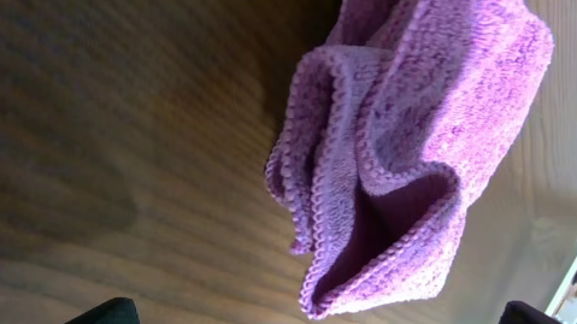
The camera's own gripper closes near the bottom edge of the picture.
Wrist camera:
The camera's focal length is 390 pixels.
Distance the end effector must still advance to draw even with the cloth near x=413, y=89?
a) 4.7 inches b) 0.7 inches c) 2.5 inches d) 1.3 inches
d
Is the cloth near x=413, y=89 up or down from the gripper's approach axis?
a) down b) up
b
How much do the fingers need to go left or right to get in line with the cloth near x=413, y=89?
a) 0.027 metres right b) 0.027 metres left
a
